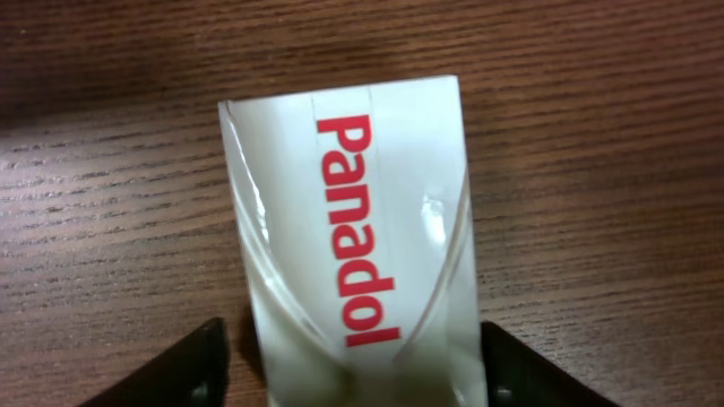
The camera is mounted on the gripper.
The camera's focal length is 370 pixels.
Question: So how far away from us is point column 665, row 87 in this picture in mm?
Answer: 107

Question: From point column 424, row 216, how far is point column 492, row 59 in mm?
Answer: 57

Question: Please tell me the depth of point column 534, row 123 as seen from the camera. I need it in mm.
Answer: 105

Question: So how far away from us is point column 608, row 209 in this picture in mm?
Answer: 109

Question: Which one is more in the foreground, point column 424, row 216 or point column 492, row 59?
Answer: point column 424, row 216

